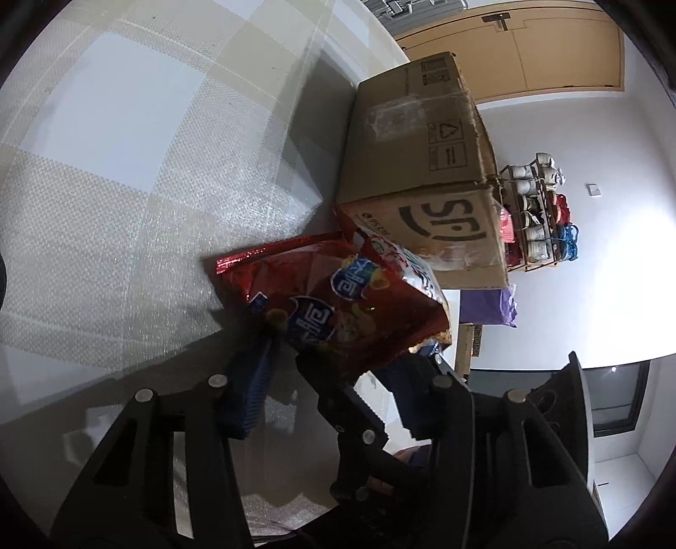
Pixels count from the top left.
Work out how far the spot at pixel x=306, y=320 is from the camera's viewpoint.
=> Its depth is about 4.0 in.
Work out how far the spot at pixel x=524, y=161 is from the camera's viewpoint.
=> Its depth is about 74.8 in.
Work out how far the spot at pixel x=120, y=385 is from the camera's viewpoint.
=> Its depth is about 2.6 in.
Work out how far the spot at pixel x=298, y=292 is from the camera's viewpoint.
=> Its depth is about 4.1 in.
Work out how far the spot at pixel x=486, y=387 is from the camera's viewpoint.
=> Its depth is about 66.5 in.
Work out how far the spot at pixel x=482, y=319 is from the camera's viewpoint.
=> Its depth is about 64.2 in.
